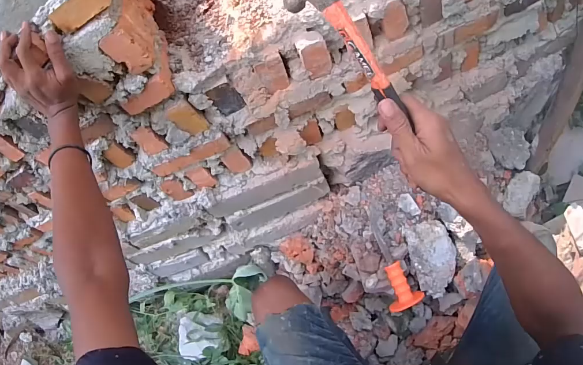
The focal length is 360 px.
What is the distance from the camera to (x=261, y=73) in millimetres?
512

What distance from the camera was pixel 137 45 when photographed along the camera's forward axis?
39.4 centimetres

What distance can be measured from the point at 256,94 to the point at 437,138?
310mm

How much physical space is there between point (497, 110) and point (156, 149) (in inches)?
28.95

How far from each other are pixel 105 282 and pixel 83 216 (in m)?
0.077

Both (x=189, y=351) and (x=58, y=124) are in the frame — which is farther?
(x=189, y=351)

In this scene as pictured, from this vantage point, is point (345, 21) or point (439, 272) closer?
point (345, 21)

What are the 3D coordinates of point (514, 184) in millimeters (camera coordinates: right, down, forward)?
(506, 20, 686)

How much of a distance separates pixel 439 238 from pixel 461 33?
384mm

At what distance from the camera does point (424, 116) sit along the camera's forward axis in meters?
0.331

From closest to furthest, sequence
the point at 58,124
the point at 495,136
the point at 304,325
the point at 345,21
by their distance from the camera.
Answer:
the point at 345,21 < the point at 58,124 < the point at 304,325 < the point at 495,136

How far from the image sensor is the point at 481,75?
0.643 m

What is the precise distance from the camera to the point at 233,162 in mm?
671

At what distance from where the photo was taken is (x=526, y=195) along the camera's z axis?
65.6 cm

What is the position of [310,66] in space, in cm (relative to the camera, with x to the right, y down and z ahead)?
(3.2, -17.6, 52.6)

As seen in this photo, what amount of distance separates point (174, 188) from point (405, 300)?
523mm

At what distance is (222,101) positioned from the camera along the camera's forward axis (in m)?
0.540

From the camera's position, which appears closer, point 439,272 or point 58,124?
point 58,124

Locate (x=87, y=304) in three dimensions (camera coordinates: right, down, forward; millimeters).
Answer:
(-177, 116, 267)

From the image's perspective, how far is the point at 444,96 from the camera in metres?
0.677

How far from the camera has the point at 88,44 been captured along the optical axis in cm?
36.5

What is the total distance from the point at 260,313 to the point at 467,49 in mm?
633

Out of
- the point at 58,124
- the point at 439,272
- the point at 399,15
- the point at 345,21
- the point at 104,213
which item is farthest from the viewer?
the point at 439,272
